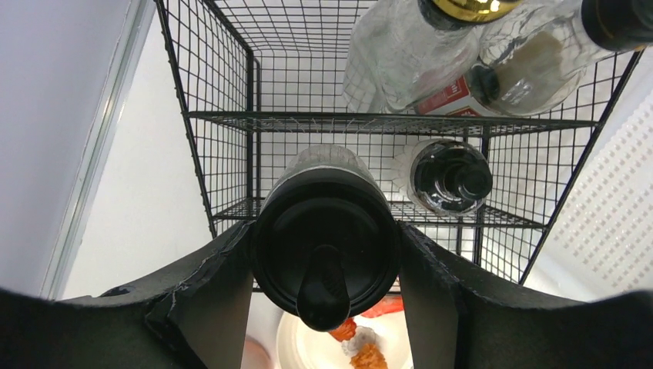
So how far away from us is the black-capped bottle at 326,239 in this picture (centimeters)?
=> Depth: 12.4 cm.
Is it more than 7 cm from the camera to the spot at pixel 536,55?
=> yes
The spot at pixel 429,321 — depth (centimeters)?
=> Depth: 9.6 cm.
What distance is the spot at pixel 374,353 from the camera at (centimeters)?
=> The camera is 38.8 cm from the spot at pixel 374,353.
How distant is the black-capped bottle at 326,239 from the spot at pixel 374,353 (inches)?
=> It's about 12.6 in.
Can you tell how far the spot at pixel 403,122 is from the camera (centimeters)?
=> 21.6 cm or so.
